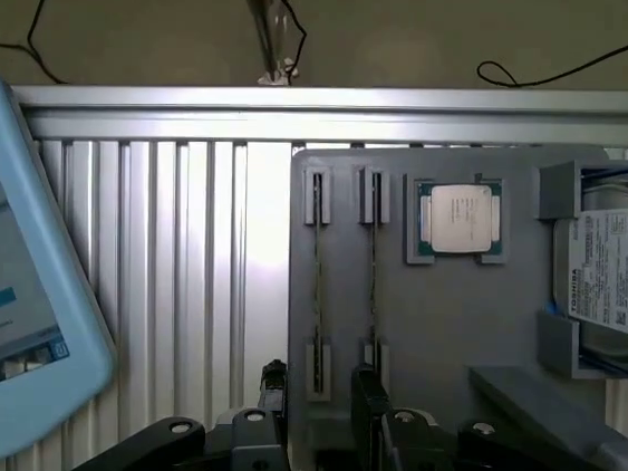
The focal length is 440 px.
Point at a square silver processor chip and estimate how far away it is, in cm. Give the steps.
Position in the image: (460, 215)
Endpoints: (421, 218), (499, 218)
Size in the image = 499 − 421 = 78 px
Real size ≈ 4.9 cm
Distance from the camera = focal length × real size / size in the image = 440 × 4.9 / 78 = 27.6 cm
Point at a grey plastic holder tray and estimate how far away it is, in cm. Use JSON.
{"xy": [455, 314], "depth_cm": 28.7}
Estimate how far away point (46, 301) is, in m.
0.265
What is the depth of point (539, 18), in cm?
108.8
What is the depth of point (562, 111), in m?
0.286
